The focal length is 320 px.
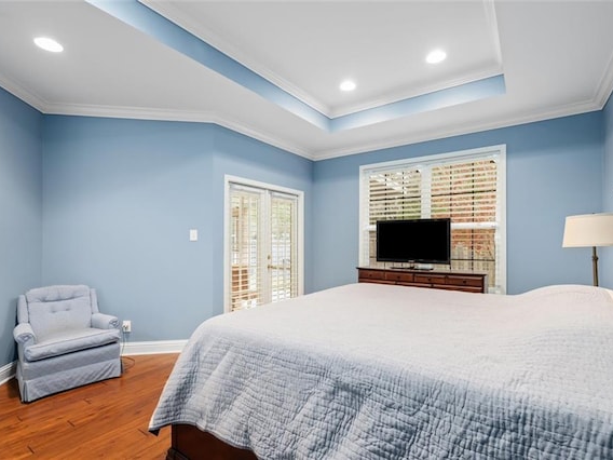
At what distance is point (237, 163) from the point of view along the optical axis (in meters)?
3.86

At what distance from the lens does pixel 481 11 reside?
7.39 feet

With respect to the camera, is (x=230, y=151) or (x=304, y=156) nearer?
(x=230, y=151)

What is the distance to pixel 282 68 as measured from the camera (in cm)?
303

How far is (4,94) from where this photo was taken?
2742mm

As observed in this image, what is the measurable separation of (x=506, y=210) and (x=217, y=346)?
3.50m

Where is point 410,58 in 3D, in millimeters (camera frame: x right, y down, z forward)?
(933, -1533, 2846)

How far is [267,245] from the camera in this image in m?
4.28

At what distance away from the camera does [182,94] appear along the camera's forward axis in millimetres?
3049

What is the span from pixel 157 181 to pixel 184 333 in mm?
1672

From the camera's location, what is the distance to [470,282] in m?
3.37

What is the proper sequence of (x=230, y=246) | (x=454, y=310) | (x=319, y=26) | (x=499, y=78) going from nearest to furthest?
(x=454, y=310) < (x=319, y=26) < (x=499, y=78) < (x=230, y=246)

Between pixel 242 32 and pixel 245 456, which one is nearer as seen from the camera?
pixel 245 456

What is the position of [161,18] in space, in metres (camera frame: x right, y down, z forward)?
(-1.03, -1.50, 2.26)

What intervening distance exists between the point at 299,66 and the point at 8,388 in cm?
367

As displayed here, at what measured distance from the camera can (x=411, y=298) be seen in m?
2.26

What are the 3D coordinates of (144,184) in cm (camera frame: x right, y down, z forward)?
(-175, -49, 343)

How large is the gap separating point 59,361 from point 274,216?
2.73 m

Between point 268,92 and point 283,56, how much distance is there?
1.35 feet

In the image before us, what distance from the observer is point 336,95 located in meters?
3.59

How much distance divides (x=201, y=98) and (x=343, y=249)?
2763mm

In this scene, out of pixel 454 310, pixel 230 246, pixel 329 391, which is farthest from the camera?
pixel 230 246

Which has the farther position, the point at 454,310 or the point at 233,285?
the point at 233,285
